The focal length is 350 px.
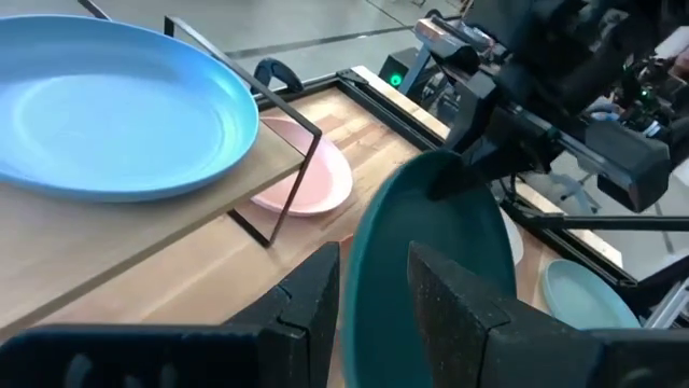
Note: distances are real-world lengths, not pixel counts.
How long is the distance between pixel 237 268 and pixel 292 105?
14.74 inches

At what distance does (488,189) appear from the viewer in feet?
0.876

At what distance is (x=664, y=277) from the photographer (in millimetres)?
610

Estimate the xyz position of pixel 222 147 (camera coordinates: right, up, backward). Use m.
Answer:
(-0.096, 0.038, -0.268)

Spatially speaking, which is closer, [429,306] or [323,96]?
[429,306]

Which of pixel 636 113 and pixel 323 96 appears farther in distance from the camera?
pixel 636 113

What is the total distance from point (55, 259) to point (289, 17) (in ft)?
11.316

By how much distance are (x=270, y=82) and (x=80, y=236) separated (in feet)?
1.770

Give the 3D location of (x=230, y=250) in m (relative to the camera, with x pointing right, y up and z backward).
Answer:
(-0.133, -0.062, -0.401)

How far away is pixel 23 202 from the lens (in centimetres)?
19.8

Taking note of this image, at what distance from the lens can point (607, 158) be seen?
0.169m

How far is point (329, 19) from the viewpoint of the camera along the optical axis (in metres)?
3.543

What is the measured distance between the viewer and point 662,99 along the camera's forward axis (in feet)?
4.744

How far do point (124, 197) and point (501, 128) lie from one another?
0.750 feet

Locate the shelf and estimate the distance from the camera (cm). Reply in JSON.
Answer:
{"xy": [141, 231], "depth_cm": 21.6}

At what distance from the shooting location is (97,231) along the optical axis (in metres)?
0.204

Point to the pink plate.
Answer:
[307,174]

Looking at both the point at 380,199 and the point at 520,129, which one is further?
the point at 520,129

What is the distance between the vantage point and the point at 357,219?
521 millimetres
